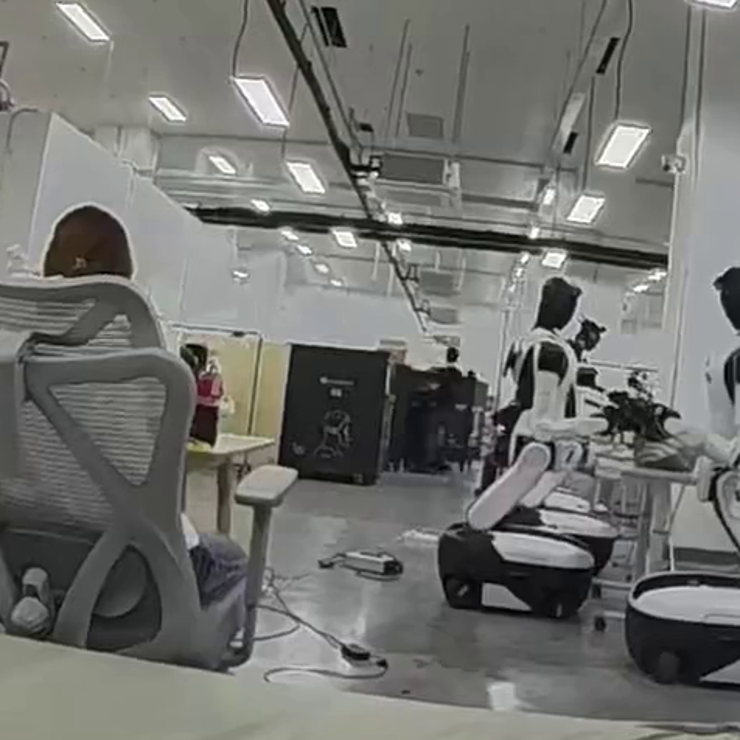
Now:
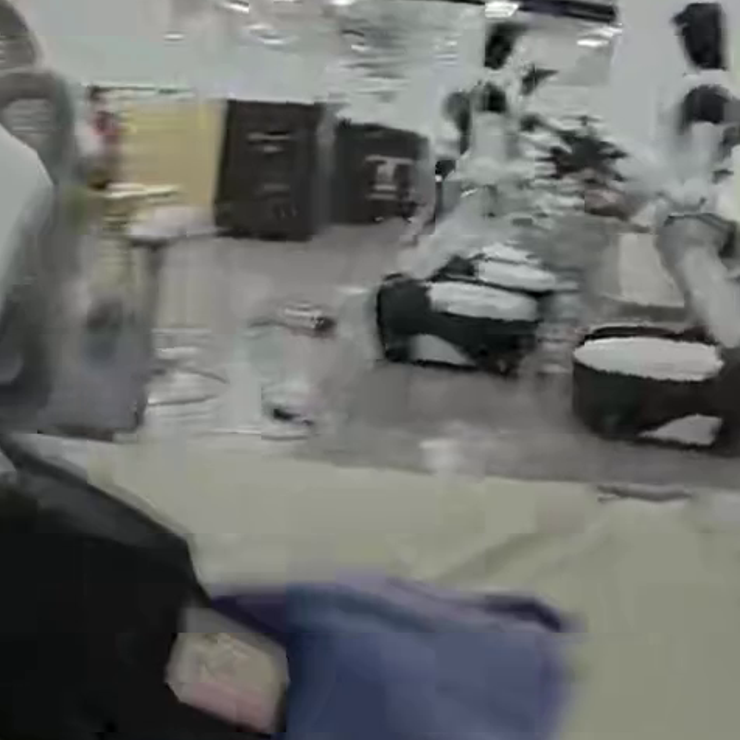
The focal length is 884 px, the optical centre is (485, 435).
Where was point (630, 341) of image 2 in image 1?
[684, 588]
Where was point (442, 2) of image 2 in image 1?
[498, 251]
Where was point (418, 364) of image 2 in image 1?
[483, 610]
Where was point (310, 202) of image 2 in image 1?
[374, 447]
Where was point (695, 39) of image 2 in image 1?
[737, 302]
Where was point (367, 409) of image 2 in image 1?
[435, 652]
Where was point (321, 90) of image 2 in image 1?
[383, 335]
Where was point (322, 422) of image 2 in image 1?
[393, 662]
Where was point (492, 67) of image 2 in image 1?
[548, 327]
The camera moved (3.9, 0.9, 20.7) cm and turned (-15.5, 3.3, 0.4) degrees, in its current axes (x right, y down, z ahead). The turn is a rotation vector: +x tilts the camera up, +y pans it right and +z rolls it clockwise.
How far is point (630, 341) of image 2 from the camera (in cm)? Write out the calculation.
In image 1: (684, 588)
Lens distortion: small
Without the rotation = (684, 588) rotated by (15.5, -3.3, -0.4) degrees = (629, 345)
Parallax in y = 345 − 341 = 4 px, too small to triangulate
Depth by eye ≈ 305.8 cm
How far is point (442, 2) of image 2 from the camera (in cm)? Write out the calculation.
In image 1: (498, 251)
Lens distortion: too large to triangulate
Depth by eye ≈ 780.4 cm
